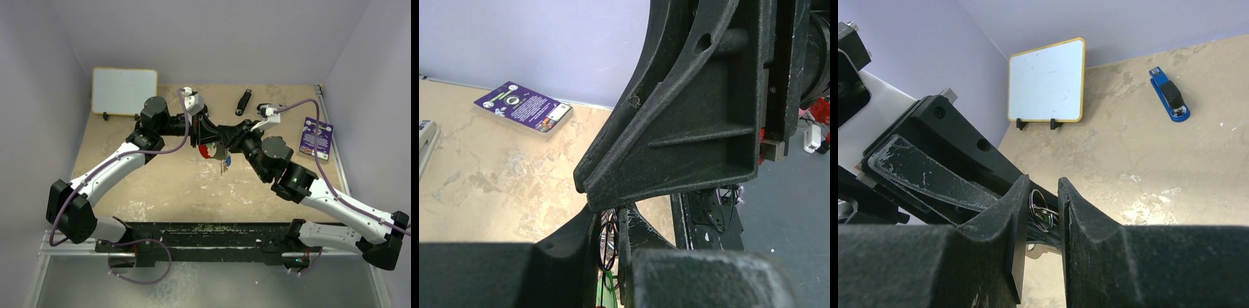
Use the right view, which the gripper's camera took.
Euclidean distance to the blue stapler near (x=1170, y=95) from fingertips:
433 mm.
